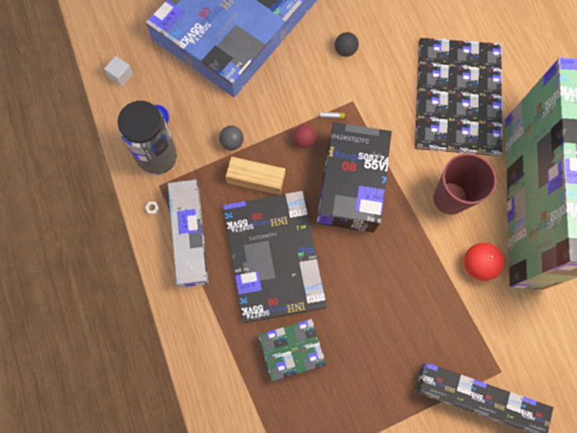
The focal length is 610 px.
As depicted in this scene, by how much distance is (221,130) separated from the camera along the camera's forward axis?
1.035m

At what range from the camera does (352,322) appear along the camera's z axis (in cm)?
98.8

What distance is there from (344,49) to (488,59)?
25.6 centimetres

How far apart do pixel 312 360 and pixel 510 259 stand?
1.186 ft

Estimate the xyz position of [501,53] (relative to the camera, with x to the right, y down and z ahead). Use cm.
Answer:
(37.4, -28.7, 111.0)

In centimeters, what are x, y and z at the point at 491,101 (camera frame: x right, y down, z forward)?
(35.0, -19.8, 108.4)

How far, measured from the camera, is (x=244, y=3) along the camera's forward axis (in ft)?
3.523

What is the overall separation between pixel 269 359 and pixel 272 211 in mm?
240

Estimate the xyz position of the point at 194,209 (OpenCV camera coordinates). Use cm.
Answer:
(-15.3, -1.2, 99.3)

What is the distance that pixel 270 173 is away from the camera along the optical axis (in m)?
1.014

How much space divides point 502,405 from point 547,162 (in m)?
0.359

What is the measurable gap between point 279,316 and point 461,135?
0.437 meters

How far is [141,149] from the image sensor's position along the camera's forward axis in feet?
3.041

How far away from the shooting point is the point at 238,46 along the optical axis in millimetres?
1051

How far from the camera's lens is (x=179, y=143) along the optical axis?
3.485 feet

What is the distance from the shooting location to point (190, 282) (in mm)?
961

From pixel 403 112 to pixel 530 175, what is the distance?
0.243 metres

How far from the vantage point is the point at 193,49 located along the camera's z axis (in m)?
1.047
